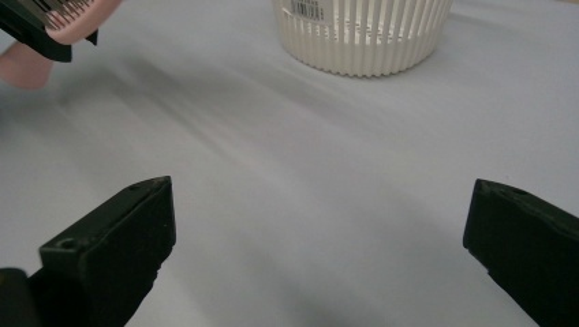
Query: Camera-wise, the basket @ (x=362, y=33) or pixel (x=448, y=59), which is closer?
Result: basket @ (x=362, y=33)
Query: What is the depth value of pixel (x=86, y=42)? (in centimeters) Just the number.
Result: 35.5
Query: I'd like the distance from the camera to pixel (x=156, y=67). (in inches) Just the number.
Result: 11.6
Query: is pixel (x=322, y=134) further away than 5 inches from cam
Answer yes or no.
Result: yes
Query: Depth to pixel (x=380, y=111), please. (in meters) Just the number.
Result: 0.215
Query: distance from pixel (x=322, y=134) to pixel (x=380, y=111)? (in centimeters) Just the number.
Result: 4.7
